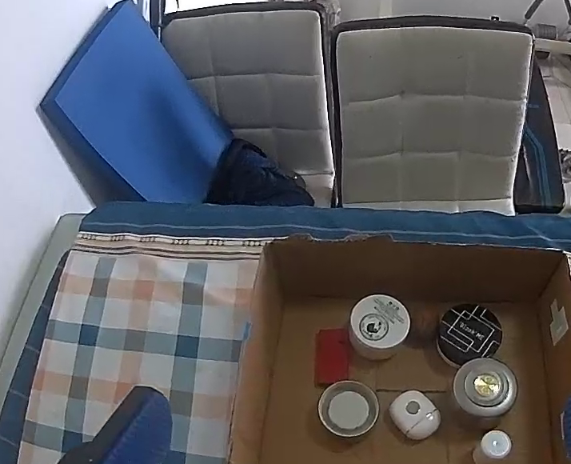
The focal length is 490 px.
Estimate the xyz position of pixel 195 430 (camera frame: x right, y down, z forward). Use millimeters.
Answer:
(-106, 219, 517)

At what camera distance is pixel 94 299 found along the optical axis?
2.101 feet

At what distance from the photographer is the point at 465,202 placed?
1057mm

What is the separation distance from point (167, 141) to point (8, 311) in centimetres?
45.7

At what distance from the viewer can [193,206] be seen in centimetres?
74.5

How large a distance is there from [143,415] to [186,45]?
103.2cm

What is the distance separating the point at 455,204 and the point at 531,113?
31.90 inches

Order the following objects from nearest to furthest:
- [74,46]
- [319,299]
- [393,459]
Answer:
[393,459] → [319,299] → [74,46]

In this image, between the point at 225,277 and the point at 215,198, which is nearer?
the point at 225,277

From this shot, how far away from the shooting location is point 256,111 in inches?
42.92

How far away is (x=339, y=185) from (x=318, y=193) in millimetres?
78

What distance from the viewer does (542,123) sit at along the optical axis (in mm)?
1560

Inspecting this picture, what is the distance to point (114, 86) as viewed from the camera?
829 mm

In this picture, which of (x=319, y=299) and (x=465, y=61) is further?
(x=465, y=61)

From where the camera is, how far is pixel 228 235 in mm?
682

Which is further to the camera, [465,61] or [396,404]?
[465,61]

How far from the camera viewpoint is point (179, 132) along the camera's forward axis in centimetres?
99.0

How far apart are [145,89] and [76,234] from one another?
1.057ft

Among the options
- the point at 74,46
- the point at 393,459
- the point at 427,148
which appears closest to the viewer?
the point at 393,459

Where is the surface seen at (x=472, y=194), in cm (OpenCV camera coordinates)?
(41.2, -8.6, 104.0)

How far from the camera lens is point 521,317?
1.769 feet

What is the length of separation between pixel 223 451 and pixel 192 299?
0.664ft

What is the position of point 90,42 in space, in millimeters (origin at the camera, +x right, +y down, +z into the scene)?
(-353, -331, 781)
